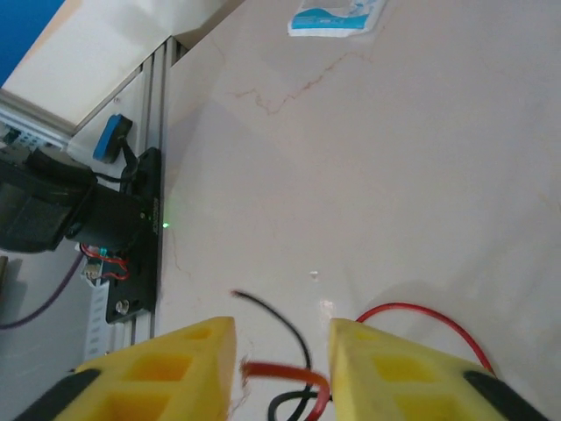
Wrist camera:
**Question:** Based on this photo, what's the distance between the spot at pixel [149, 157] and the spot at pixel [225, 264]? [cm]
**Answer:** They're about 19.9 cm apart.

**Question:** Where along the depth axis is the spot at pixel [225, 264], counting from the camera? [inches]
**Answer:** Depth: 11.2 in.

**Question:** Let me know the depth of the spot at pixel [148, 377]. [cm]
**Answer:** Roughly 6.9 cm from the viewpoint.

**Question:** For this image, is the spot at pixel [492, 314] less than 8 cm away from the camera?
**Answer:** No

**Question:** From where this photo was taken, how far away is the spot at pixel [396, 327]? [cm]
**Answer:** Its depth is about 18.6 cm.

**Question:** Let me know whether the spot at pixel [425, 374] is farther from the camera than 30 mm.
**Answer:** Yes

